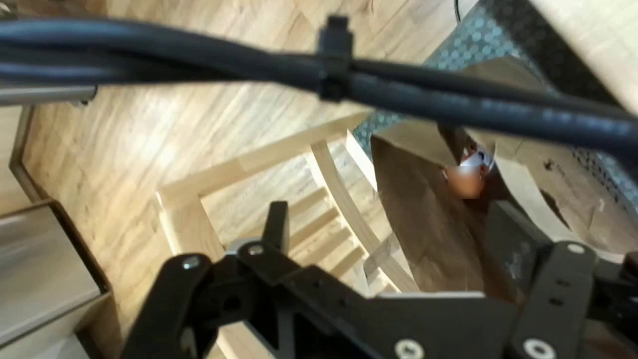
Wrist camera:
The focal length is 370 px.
Input: Has the spot at pixel [106, 315] got more than 7.2 m of space between it and the camera? Answer in JSON.
Output: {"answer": false}
Input: The wooden chair seen at [344, 199] — depth in m? Answer in JSON.
Output: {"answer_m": 0.70}
Input: What's the camera's distance to the bag seen at [423, 214] in m? Answer in JSON.
Output: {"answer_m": 0.42}
Input: Tell me the distance from the viewpoint to the spot at pixel [33, 329]. In m, please. Answer in JSON.
Output: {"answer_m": 2.65}
